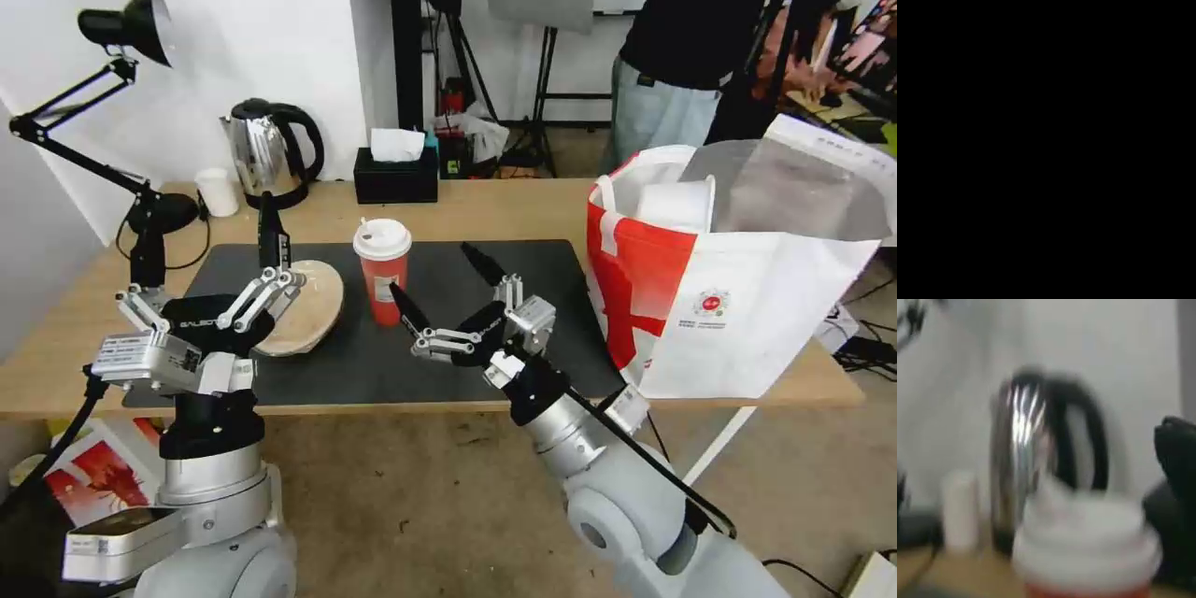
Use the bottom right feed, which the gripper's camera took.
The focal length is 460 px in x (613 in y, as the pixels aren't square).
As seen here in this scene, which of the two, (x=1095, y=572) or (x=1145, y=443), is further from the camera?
(x=1145, y=443)

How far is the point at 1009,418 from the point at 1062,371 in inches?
5.61

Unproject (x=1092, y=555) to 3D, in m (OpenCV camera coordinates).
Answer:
(0.023, 0.044, 0.276)

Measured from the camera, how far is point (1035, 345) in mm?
886

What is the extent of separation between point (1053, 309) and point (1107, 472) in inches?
9.42

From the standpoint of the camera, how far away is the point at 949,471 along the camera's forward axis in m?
1.077

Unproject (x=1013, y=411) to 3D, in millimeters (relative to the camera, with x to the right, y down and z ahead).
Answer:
(-57, -45, 775)

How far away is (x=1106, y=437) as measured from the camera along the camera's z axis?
2.760 feet

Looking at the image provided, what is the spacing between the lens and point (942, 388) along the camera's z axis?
41.02 inches

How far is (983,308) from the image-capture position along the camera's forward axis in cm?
93.7

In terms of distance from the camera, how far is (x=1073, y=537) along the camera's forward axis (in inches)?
11.11

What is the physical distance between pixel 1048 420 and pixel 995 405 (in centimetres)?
9.3

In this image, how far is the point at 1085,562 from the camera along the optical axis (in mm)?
275

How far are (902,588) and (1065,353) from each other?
1.374 ft

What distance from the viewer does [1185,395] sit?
0.774 metres

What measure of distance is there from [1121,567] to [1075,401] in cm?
51.4

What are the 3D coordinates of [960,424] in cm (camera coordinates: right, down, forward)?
(-19.4, -4.0, 103.0)

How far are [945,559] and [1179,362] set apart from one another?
0.451 meters

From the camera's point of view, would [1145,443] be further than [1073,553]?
Yes

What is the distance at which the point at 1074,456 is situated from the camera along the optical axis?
0.824 m
